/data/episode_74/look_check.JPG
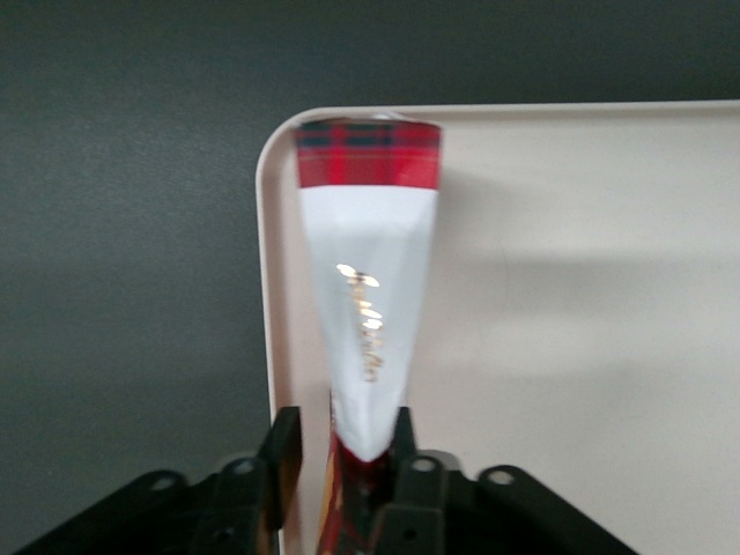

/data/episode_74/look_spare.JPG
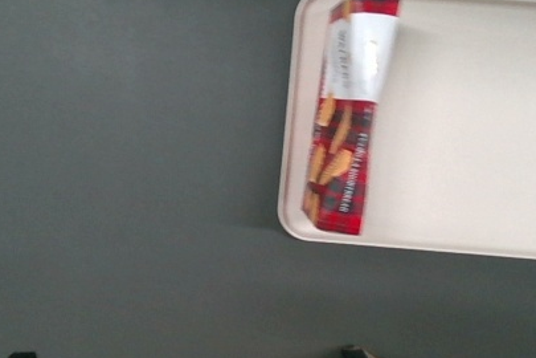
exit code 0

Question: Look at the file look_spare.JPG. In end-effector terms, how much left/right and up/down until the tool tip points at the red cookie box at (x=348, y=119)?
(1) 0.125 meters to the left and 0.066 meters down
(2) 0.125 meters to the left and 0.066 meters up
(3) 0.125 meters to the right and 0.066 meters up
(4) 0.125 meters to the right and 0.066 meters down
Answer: 3

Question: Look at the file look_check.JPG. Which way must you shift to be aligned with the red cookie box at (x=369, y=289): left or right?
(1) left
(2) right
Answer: 2

